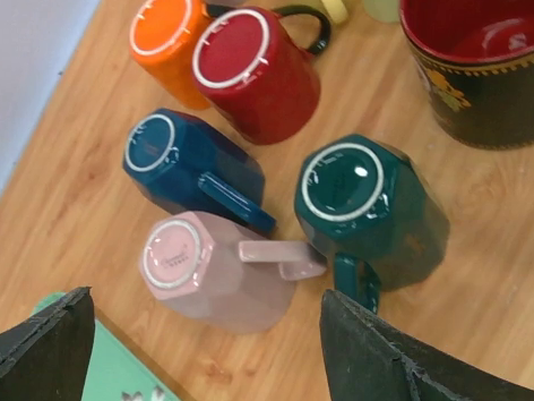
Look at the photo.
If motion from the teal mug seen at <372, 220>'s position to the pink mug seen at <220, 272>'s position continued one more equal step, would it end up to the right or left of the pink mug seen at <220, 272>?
left
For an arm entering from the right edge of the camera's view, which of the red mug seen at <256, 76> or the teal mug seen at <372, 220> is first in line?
the teal mug
